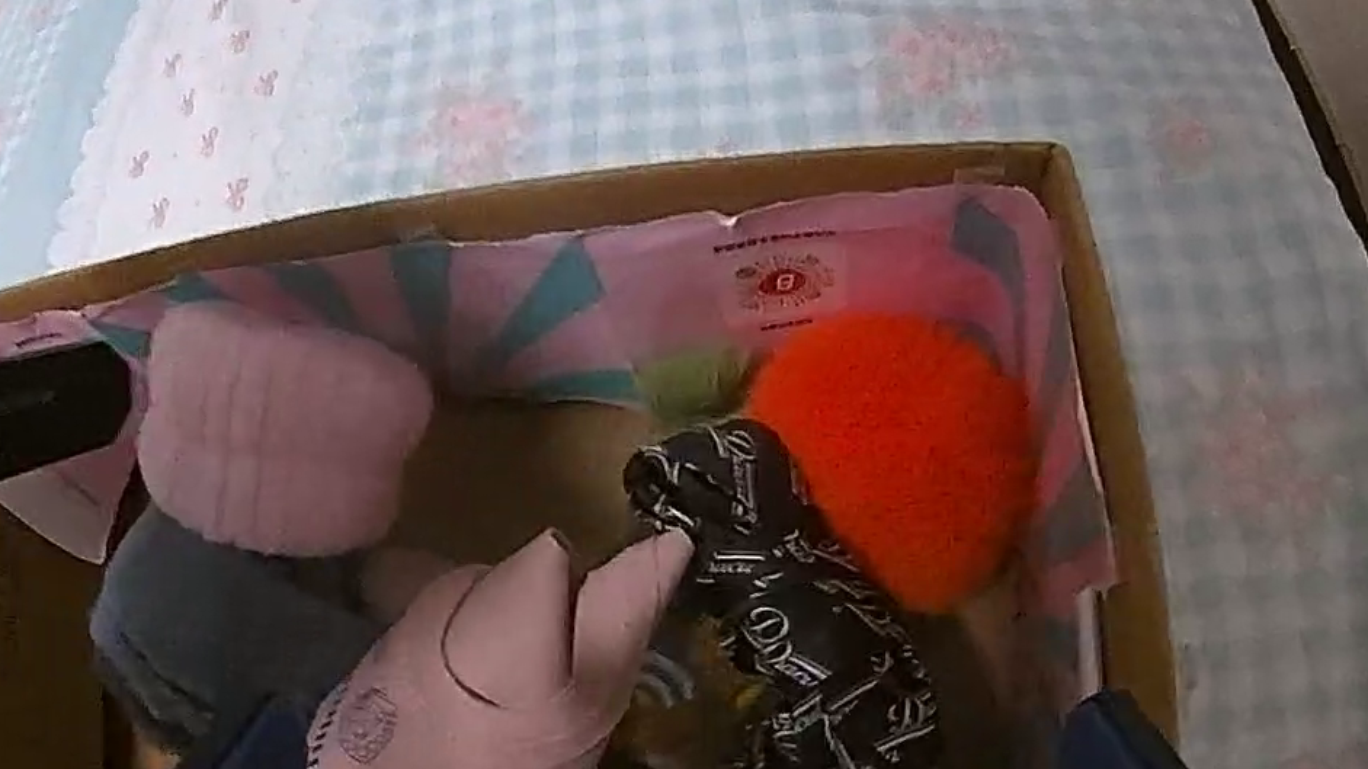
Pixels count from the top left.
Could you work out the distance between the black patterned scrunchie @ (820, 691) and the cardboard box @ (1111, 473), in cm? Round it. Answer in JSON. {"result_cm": 7}
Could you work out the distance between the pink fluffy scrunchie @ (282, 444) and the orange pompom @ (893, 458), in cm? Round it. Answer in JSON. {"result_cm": 13}
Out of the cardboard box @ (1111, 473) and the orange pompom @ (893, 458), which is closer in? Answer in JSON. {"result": "cardboard box"}
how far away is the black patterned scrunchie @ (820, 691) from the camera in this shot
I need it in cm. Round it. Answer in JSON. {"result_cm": 16}
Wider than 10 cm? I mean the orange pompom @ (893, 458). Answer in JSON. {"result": false}
